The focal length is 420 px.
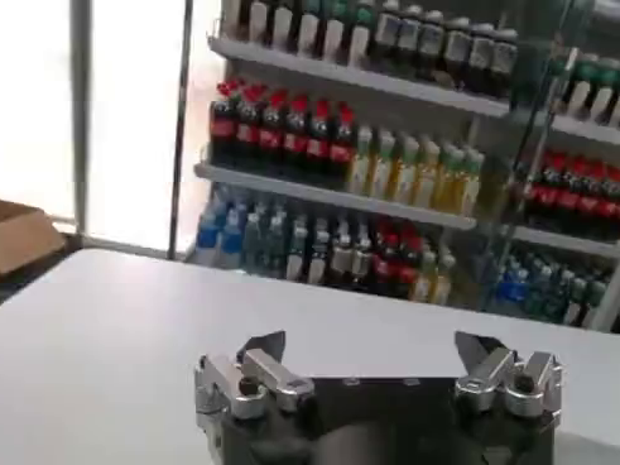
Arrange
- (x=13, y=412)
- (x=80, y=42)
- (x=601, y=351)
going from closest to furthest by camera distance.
(x=13, y=412), (x=601, y=351), (x=80, y=42)

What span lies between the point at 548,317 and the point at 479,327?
3.518ft

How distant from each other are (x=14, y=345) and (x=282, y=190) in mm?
946

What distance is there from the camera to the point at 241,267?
137.4 centimetres

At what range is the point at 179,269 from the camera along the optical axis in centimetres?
53.8

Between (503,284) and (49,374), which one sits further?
(503,284)

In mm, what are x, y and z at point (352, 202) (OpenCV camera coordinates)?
(134, -90, 1269)

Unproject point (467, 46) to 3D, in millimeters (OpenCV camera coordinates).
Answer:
(462, -544, 1180)

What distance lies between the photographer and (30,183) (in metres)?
2.038

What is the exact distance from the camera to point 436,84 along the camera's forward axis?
1244 mm

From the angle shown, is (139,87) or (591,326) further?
(139,87)

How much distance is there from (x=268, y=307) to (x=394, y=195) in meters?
0.888

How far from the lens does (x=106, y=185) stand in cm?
200.3

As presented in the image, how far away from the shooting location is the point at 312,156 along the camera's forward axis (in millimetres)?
1266

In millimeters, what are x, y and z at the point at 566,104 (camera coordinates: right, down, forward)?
(799, -400, 1228)

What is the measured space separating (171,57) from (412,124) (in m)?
1.040

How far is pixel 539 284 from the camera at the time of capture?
4.401 ft

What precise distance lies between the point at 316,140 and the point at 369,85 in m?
0.221

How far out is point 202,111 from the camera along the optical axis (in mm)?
1690

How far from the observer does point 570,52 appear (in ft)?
3.392

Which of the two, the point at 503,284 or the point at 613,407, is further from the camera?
the point at 503,284

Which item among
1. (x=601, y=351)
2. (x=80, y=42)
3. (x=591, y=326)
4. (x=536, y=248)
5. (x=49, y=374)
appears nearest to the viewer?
(x=49, y=374)

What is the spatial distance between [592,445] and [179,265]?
1.606ft
